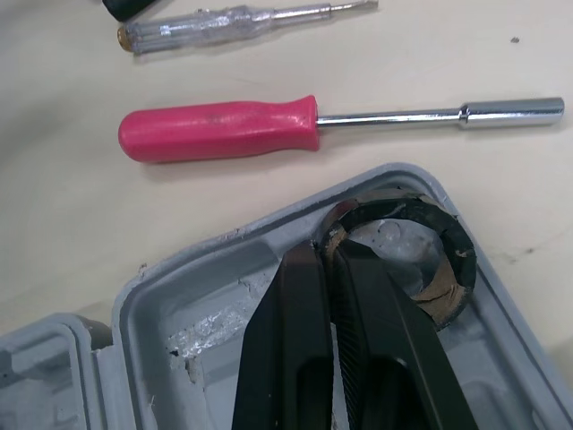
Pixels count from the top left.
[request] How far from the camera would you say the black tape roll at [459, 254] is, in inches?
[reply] 3.8 inches
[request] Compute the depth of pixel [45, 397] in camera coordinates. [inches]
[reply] 5.4 inches
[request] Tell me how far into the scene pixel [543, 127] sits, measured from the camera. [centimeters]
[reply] 13.9 centimeters
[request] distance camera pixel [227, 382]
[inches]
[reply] 4.9 inches
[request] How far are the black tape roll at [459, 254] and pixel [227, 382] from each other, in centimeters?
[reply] 8.9 centimeters
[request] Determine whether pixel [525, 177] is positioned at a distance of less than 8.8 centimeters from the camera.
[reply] nope
